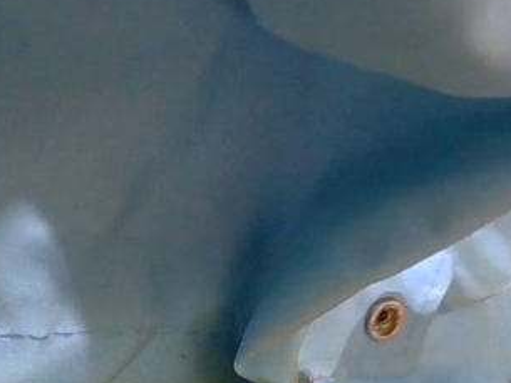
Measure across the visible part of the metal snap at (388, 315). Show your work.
Physical span ≈ 1.1 cm
Edges: (369, 335), (401, 303)
Apparent span = √((401 - 369)² + (335 - 303)²) = 45 px
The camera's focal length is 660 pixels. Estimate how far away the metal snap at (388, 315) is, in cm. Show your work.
Depth = focal length × physical span / apparent span = 660 × 1.1 / 45 = 16.1 cm
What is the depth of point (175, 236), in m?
0.106
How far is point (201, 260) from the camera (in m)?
0.109
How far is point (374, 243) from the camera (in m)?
0.109
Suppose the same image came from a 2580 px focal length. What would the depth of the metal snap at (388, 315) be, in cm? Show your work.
Depth = focal length × physical span / apparent span = 2580 × 1.1 / 45 = 63.1 cm
